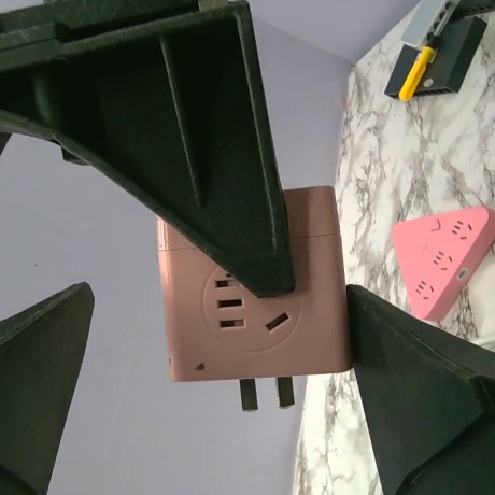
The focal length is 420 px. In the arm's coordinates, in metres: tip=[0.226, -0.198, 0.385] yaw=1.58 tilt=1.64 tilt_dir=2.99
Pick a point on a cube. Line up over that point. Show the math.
Cube: at (259, 301)
Going straight down, the gripper lands: right of the picture
Offset right in the picture: about 0.016 m (measured in the arm's xy plane; from this camera angle, the point appears left of the landing spot)
Offset up in the picture: about -0.013 m
Picture right, in the arm's axes = (cos(yaw), sin(yaw)) = (cos(1.58), sin(1.58)) = (-0.009, 1.000)
Picture up, in the arm's axes = (-sin(yaw), cos(yaw)) = (-1.000, -0.009)
Move = offset right * picture right + offset up * picture up = 0.016 * (-0.009, 1.000) + (-0.013) * (-1.000, -0.009) = (0.013, 0.016) m
Goal = tip + move = (0.226, -0.198) + (0.013, 0.016) = (0.239, -0.182) m
Distance to move = sqrt(0.013^2 + 0.016^2) = 0.021 m
Lined up already (within 0.02 m)? 0.021 >= 0.02, so no
